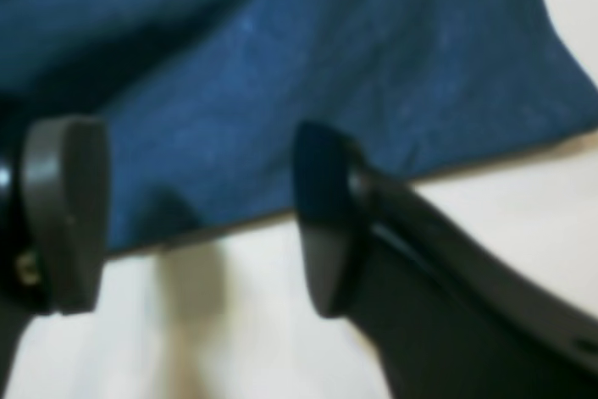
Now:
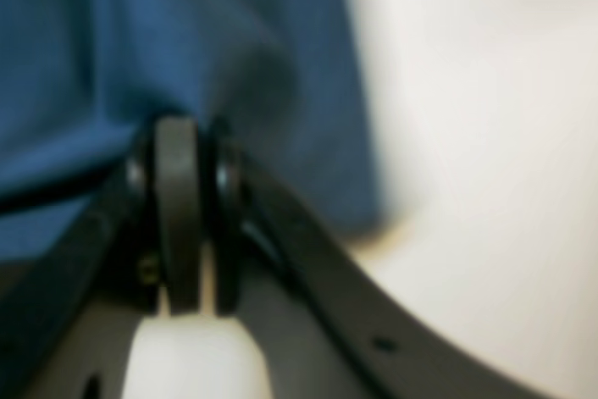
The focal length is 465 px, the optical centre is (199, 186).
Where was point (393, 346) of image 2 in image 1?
on the gripper
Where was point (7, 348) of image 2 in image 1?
on the gripper
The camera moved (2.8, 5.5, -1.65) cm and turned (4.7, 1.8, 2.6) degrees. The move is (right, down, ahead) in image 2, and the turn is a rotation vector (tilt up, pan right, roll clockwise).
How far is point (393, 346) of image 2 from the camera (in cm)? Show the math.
Match in image 1: it moves with the camera, so can't triangulate
Estimated depth ~ 5.7 cm
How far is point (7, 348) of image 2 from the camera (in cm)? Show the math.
Match in image 1: it moves with the camera, so can't triangulate
Estimated depth ~ 5.6 cm
